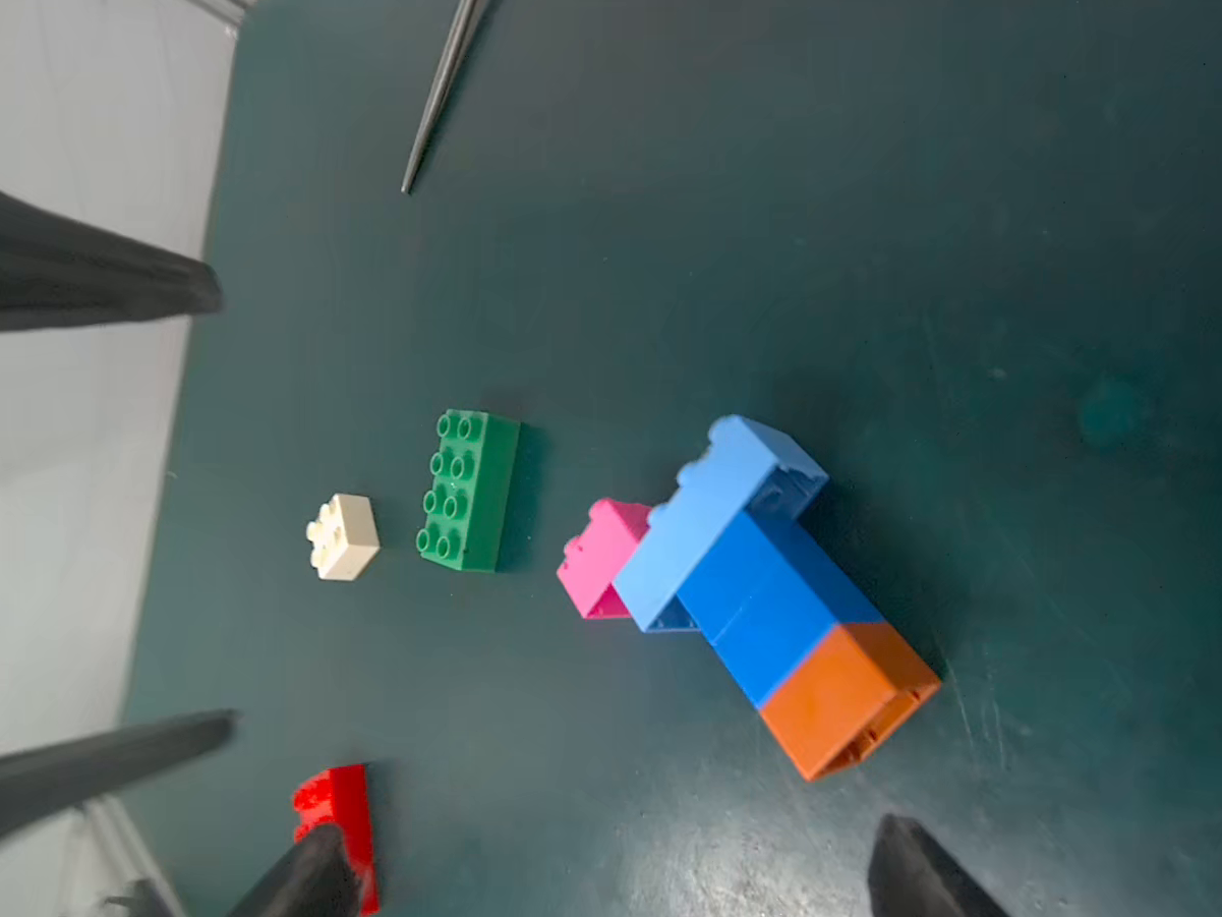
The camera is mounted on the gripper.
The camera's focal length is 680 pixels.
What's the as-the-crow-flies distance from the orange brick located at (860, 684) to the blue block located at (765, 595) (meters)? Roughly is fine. Straight line: 0.03 m.
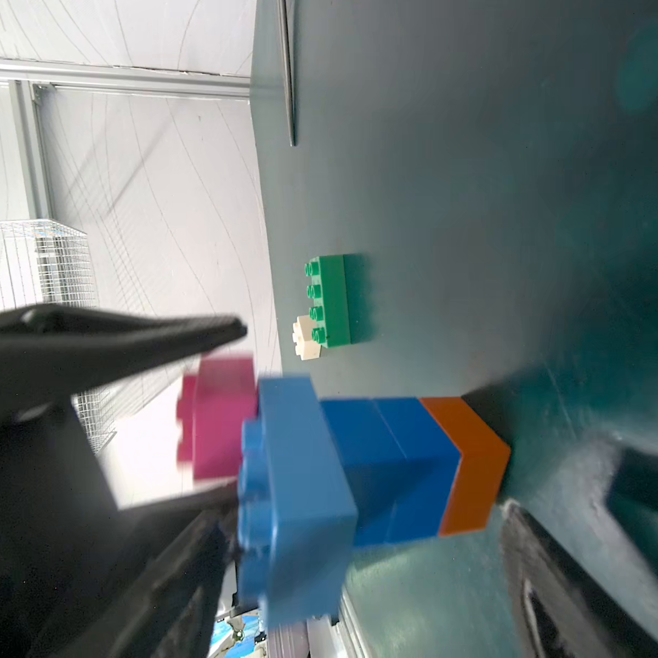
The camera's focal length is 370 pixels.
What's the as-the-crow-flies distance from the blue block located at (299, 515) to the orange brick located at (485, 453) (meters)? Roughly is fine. Straight line: 0.06 m.
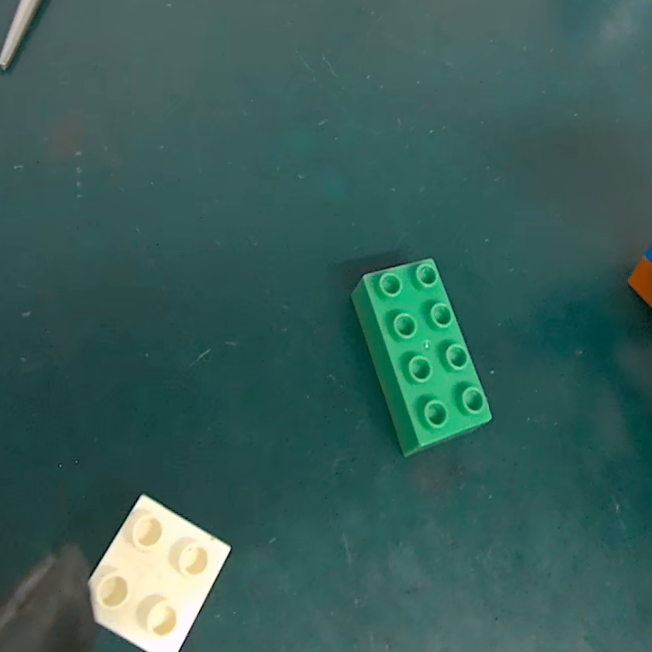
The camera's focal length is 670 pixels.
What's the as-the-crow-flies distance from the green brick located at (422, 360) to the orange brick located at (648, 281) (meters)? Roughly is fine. Straight line: 0.12 m.
